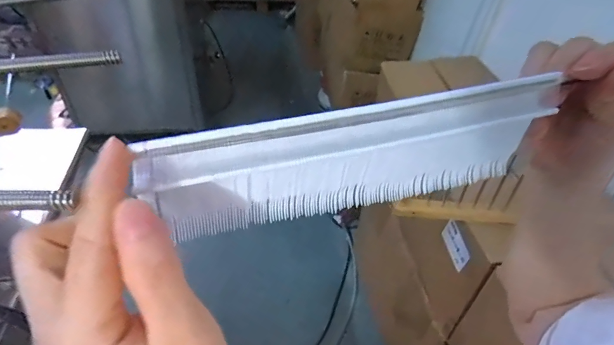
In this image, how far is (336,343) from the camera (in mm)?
1419

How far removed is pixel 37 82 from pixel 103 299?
6.838 feet

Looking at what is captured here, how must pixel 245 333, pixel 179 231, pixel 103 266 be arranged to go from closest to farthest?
pixel 103 266
pixel 179 231
pixel 245 333

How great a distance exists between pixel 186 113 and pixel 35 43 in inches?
29.66

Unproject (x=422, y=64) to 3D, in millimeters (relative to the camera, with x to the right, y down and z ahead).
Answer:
(343, -320, 1114)

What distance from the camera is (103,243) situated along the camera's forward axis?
0.143 metres

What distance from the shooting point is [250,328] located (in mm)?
1310

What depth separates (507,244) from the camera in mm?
643

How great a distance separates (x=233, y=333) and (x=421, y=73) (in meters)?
1.044

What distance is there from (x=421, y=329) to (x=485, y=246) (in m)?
0.433

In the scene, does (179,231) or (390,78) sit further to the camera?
(390,78)

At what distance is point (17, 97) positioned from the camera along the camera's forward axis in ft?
5.819

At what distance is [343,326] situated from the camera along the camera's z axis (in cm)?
144.3

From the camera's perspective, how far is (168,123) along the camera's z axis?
7.306 feet

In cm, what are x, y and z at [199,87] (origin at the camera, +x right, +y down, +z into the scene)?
(-58.4, -46.3, 204.3)

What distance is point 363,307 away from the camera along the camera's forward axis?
1.480 m

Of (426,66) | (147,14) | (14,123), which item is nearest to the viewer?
(14,123)

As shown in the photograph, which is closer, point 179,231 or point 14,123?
point 179,231

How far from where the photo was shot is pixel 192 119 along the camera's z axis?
2178 mm

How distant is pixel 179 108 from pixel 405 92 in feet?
4.752

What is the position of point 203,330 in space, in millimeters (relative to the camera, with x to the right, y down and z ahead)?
(-42, 64, 153)

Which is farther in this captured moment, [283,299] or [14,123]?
[283,299]
